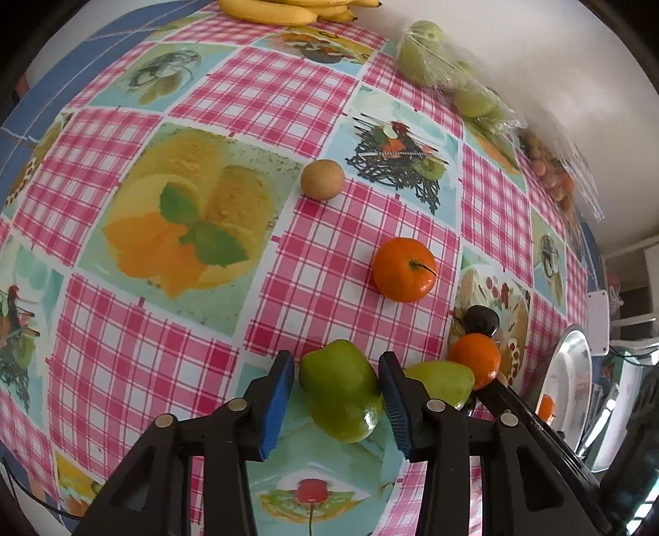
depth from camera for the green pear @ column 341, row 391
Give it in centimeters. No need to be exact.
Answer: roughly 10 centimeters
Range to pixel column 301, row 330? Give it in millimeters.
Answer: roughly 134 millimeters
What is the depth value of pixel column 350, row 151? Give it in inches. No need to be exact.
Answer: roughly 6 inches
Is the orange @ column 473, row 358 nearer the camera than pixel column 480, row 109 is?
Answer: yes
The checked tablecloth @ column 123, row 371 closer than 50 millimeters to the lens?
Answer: no
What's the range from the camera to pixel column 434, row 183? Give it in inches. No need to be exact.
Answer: roughly 7 inches
